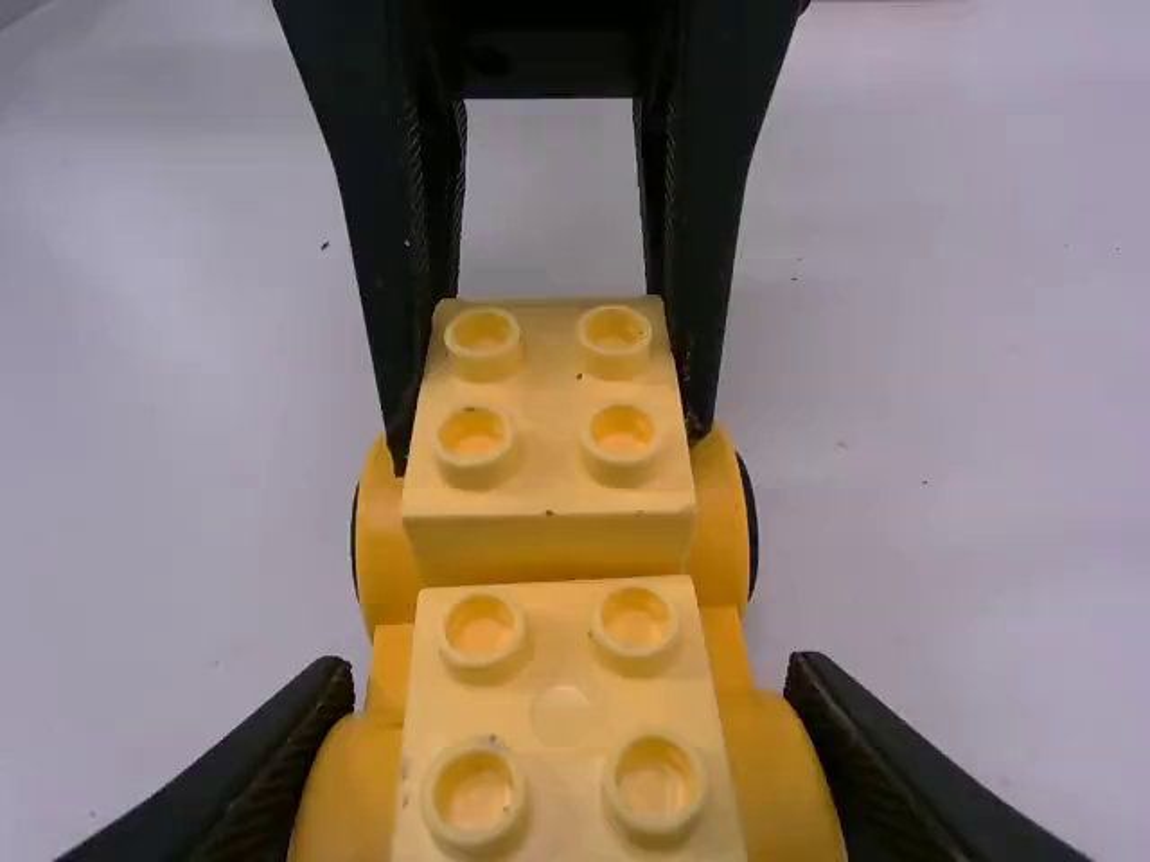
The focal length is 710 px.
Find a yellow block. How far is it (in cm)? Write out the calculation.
Pixel: (565, 731)
Endpoints: (405, 719), (719, 719)
Apparent span = 719 − 405 = 314 px
Actual span ≈ 3.2 cm
Distance = focal length × actual span ÷ apparent span = 710 × 3.2 ÷ 314 = 7.2 cm
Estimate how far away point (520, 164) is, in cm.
23.9
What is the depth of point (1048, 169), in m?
0.234
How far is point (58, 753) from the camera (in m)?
0.108
